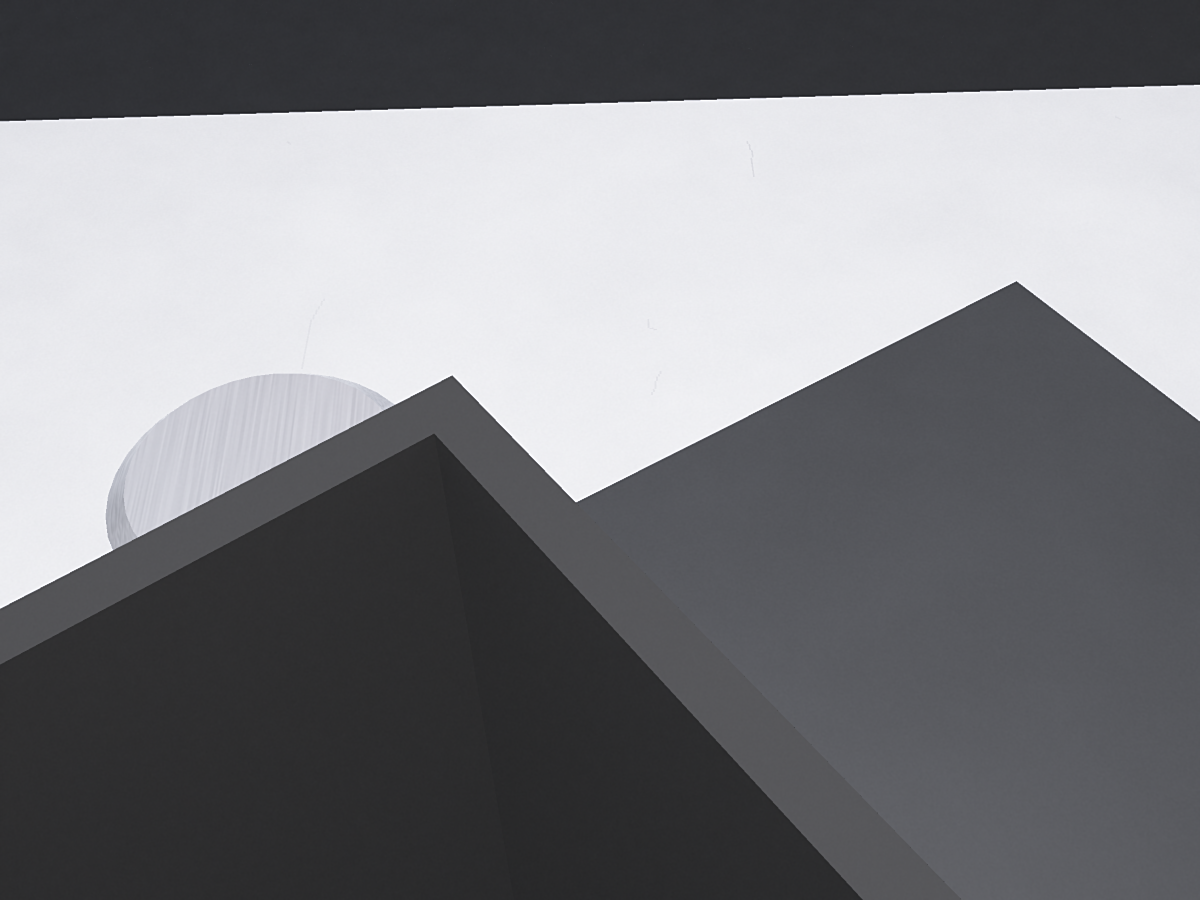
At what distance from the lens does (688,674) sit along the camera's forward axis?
0.157 m

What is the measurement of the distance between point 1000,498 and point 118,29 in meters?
2.155

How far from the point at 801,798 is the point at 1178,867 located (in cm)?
16.6

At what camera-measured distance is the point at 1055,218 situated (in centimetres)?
47.6

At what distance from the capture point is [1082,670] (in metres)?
0.306

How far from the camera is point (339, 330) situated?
448 millimetres

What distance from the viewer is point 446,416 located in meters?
0.185

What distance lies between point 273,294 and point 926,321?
0.213 m

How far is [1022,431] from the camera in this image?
1.164 feet

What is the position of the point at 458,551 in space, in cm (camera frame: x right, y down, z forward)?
(-2.0, 1.5, 20.0)

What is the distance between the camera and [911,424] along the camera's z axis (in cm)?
35.8

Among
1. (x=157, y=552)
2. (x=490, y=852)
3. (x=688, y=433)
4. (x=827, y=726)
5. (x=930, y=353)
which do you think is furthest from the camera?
(x=688, y=433)

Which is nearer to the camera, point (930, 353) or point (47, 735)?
point (47, 735)

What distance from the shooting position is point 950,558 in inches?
12.92

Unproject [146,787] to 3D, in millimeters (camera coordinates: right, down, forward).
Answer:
(-62, 46, 190)

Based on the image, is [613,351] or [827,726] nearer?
[827,726]

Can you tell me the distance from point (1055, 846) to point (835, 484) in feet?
0.335

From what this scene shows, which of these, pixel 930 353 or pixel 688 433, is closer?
pixel 930 353

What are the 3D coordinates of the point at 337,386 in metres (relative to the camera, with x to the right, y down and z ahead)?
(-0.045, -0.011, 0.240)

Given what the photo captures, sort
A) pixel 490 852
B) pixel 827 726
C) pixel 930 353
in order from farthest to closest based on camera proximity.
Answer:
pixel 930 353
pixel 827 726
pixel 490 852

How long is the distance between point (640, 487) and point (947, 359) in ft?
0.308

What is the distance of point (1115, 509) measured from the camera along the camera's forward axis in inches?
13.26
